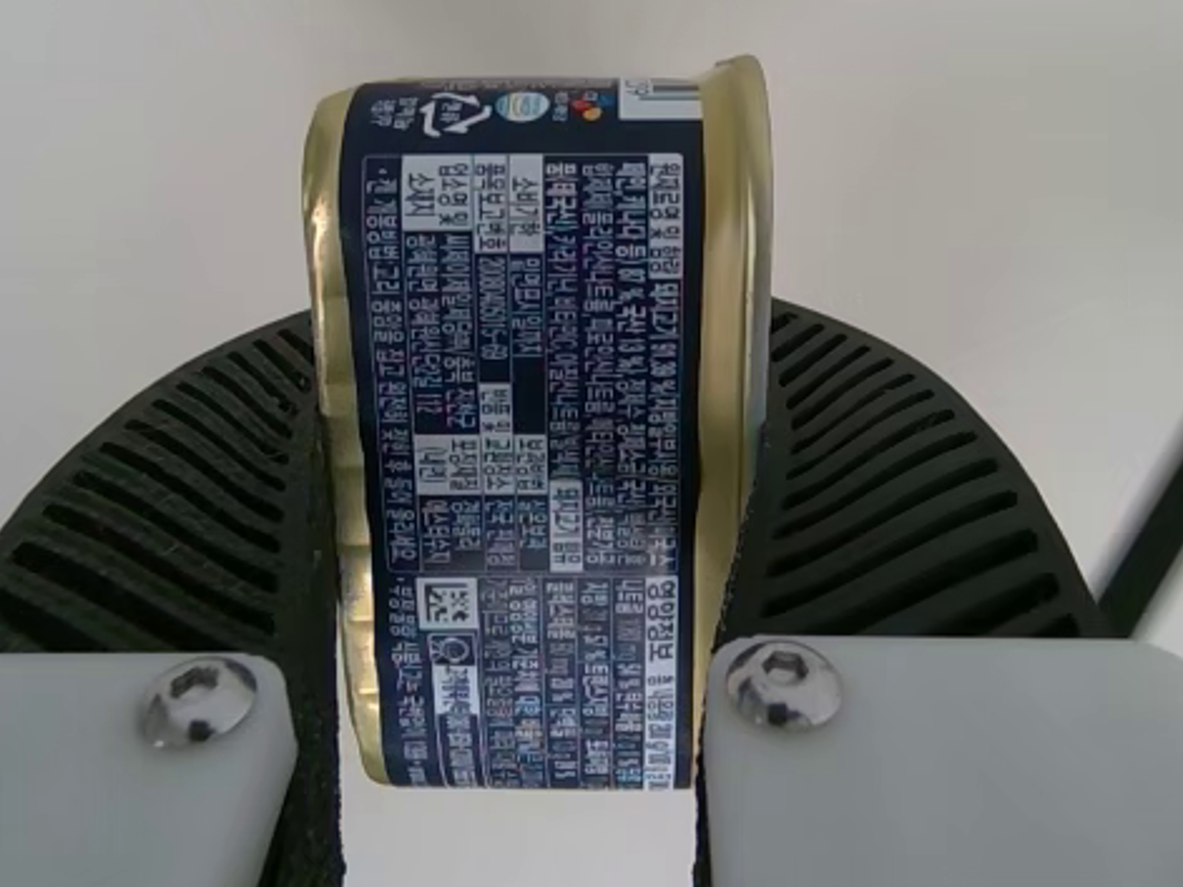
Determine the physical width of the can.
1) 4.5 cm
2) 13.1 cm
3) 7.7 cm
4) 22.2 cm
1
how long the can is?
1) 5.2 cm
2) 7.9 cm
3) 3.4 cm
2
Compute the depth of the can in camera coordinates.
1) 46.5 cm
2) 21.3 cm
3) 9.8 cm
4) 4.5 cm
3
